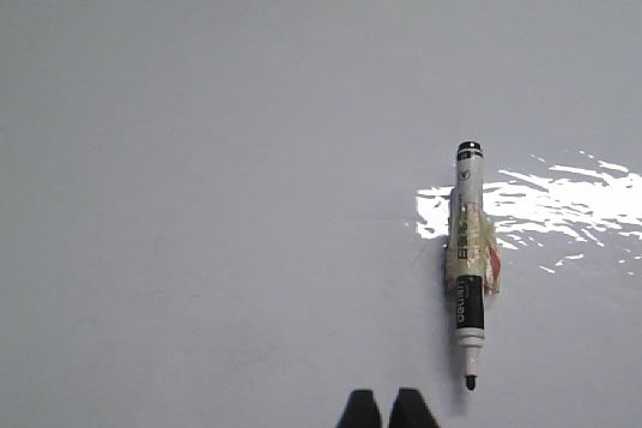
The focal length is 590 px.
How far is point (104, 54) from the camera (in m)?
0.389
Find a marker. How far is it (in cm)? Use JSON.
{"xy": [467, 212], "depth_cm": 31.7}
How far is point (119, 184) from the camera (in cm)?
35.2
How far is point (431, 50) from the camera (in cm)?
39.4
